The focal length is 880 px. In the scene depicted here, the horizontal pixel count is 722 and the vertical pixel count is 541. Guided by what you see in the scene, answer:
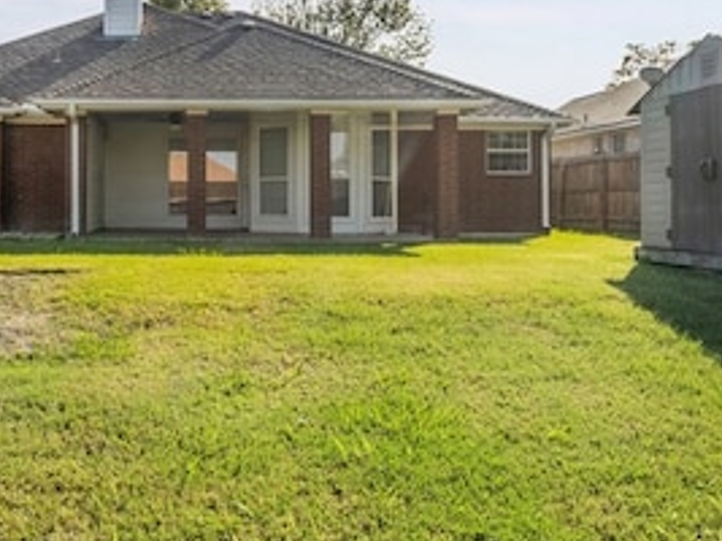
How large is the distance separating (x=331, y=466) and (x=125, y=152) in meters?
14.4

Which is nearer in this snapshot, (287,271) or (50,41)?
(287,271)

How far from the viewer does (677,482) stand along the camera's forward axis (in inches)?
218

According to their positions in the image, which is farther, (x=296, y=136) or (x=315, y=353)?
(x=296, y=136)

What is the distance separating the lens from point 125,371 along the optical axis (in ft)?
22.1

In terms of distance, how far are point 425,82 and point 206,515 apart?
44.2 ft

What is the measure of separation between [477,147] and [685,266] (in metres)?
8.48

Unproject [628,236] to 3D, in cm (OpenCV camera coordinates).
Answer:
(587, -86, 2123)

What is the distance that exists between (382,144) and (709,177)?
277 inches

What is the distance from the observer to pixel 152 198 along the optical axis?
18.6 meters

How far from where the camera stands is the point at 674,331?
8.53 m

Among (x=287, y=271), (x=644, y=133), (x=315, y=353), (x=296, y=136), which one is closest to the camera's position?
(x=315, y=353)

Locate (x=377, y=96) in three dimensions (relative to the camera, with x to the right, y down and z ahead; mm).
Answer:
(254, -3188, 16003)

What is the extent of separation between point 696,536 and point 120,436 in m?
3.27

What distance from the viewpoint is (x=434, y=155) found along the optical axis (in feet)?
58.3

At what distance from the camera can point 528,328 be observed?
27.5 ft

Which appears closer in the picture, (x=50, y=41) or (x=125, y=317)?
(x=125, y=317)

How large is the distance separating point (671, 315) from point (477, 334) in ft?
7.22

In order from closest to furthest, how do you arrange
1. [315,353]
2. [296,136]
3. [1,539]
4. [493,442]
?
[1,539] < [493,442] < [315,353] < [296,136]

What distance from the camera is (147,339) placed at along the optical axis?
24.8 feet

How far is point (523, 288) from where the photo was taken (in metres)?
10.1

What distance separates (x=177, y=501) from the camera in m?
4.91

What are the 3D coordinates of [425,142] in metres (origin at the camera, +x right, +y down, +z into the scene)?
(1.26, -2.68, 18.37)
